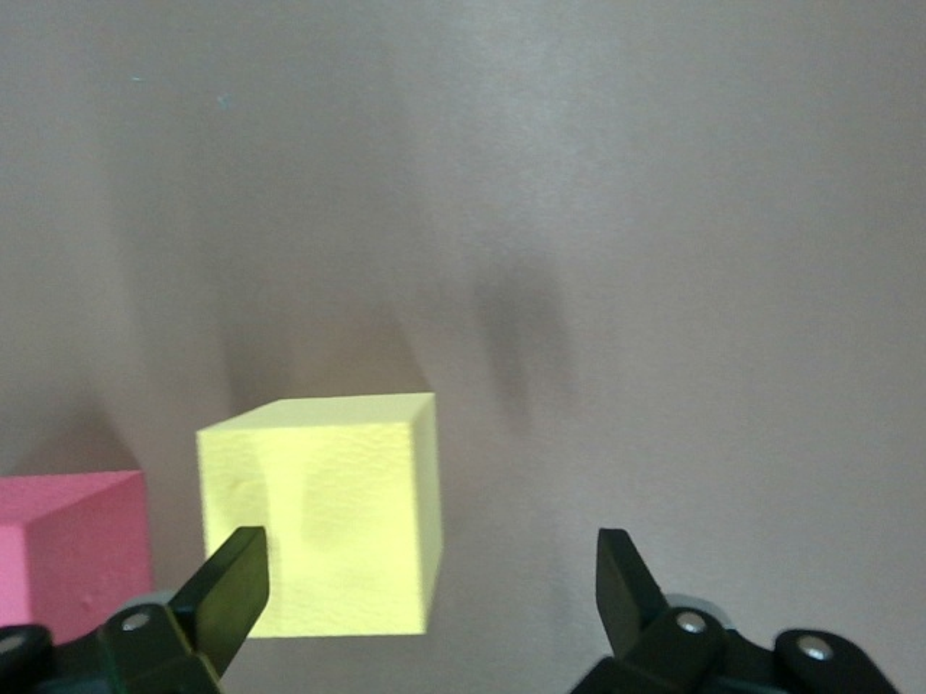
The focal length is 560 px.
How much should the hand move in the plane at right angles to the fingers to point right at the yellow block at (336,473)?
(a) right: 2.6 centimeters and up: 3.0 centimeters (b) right: 2.6 centimeters and down: 3.0 centimeters (c) left: 2.6 centimeters and down: 3.0 centimeters (d) left: 2.6 centimeters and up: 3.0 centimeters
Answer: d
How far in front of the tool tip does the pink block at (75,553) sit along the gripper's axis, ignoring sideways offset?
Answer: 1.5 centimeters
From where this photo was taken, how far away is the yellow block at (336,473)?
(a) 15.4 centimeters (b) 10.0 centimeters
Answer: a
In this picture, the pink block at (75,553) is left of the gripper or right?
(a) right (b) left
Answer: b
